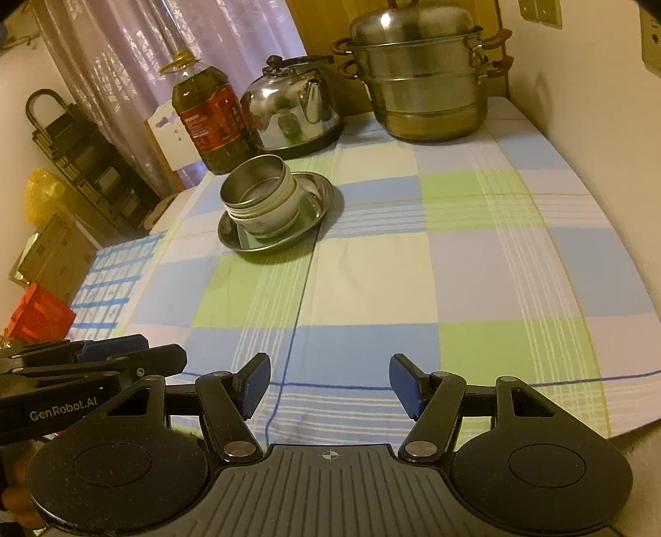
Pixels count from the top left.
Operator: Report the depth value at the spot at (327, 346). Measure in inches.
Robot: around 13.7 in
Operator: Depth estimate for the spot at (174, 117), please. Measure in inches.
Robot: around 52.9 in
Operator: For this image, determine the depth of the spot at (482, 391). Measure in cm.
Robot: around 8.3 cm
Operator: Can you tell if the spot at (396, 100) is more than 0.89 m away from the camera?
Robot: no
